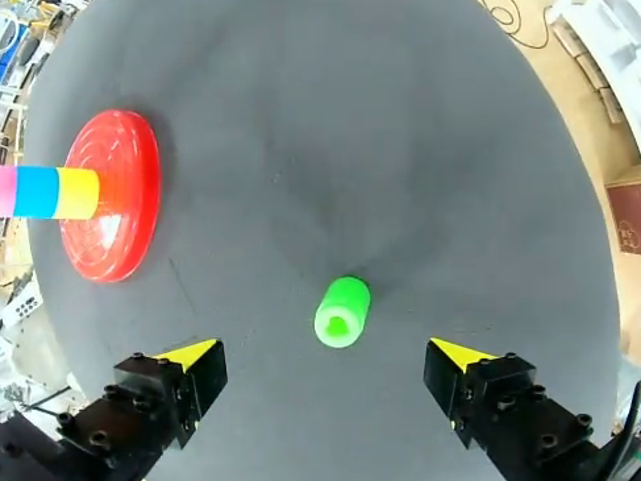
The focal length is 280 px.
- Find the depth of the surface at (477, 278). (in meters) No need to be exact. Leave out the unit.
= 0.16
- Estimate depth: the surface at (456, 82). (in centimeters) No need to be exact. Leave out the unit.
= 15
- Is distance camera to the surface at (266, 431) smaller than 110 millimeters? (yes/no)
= no
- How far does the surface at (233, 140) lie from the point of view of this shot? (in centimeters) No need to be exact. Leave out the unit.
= 19
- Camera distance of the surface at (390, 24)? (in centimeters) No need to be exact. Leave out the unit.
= 16
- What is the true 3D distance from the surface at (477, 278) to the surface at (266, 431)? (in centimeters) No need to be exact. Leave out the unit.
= 22
